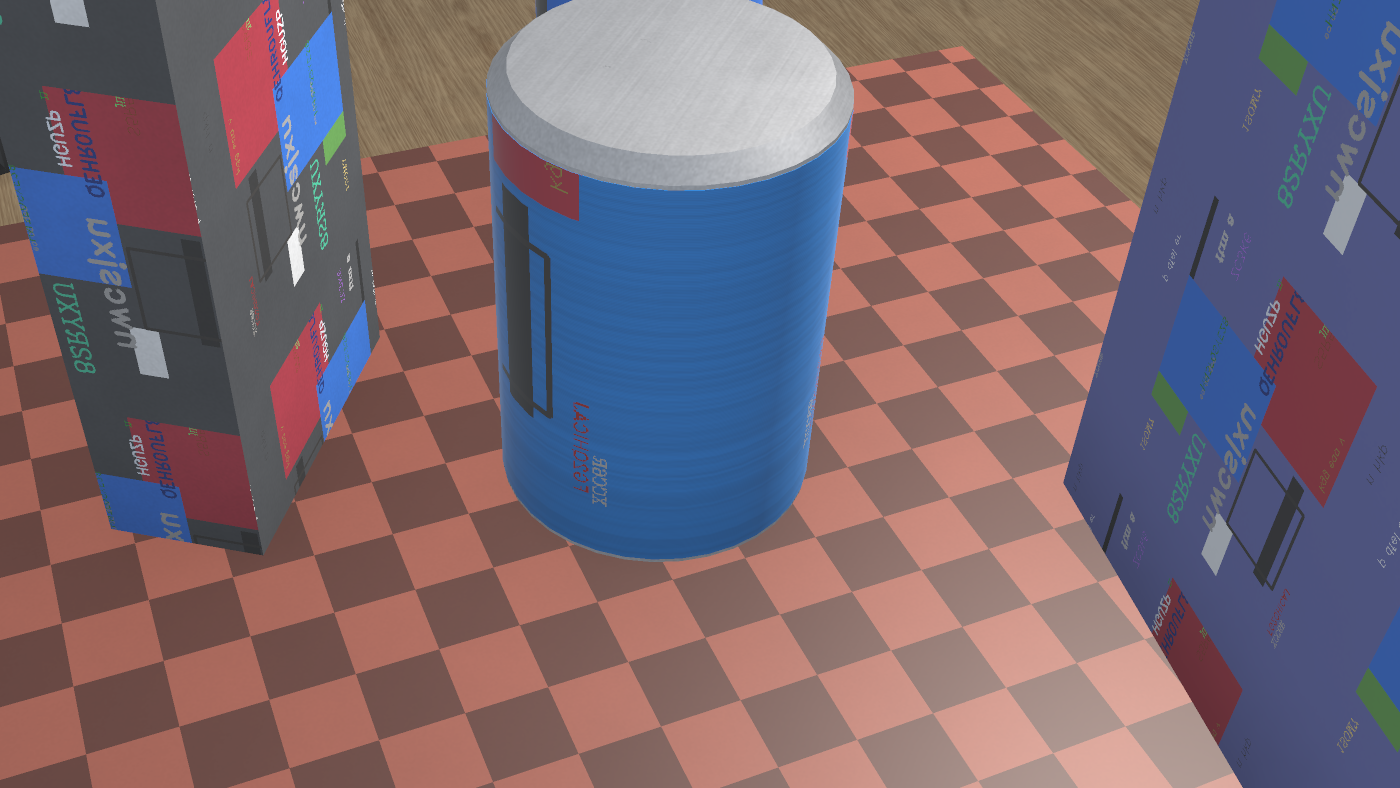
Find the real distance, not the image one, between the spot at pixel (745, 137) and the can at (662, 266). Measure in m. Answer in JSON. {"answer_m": 0.029}
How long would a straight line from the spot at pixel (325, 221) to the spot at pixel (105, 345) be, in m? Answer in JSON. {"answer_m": 0.062}
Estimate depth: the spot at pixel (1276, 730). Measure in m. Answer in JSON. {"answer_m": 0.309}
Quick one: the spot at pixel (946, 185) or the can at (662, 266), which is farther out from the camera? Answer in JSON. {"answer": "spot at pixel (946, 185)"}
